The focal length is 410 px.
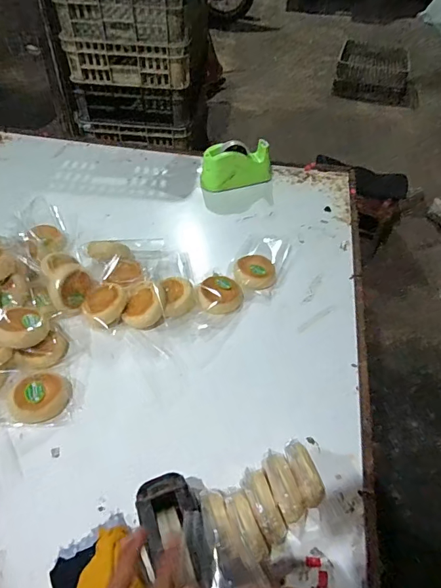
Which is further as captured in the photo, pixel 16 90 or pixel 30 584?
pixel 16 90

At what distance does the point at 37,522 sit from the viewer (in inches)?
23.57

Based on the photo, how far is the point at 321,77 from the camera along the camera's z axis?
2.526 m

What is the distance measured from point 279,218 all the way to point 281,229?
1.80 inches

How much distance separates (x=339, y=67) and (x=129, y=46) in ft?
5.340

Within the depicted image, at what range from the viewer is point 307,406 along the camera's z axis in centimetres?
72.6

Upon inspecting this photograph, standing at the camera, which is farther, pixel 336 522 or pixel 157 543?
pixel 336 522

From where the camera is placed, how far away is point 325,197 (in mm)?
1153

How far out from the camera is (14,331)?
2.352 ft

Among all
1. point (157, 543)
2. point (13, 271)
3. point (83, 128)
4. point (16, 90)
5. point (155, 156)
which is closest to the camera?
point (157, 543)

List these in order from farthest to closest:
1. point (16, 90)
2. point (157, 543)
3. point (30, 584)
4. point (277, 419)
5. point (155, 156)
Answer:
point (16, 90) > point (155, 156) > point (277, 419) > point (30, 584) > point (157, 543)

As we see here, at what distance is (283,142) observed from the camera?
2.192 metres

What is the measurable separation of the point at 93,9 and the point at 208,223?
29.76 inches

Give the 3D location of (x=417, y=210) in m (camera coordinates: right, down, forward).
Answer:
(0.769, -0.327, 1.620)

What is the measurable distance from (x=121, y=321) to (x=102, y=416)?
18.7 cm

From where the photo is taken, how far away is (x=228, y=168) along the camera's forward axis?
1151 millimetres

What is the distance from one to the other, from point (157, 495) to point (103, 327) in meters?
0.371

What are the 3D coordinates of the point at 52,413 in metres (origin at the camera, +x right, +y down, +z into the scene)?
(-0.281, 0.201, 0.694)

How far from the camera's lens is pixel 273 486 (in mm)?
555

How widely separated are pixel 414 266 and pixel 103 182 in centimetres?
103.9

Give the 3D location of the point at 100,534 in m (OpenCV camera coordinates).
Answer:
(-0.164, 0.330, 0.568)

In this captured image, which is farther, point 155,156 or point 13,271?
point 155,156

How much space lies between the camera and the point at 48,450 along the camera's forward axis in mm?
663
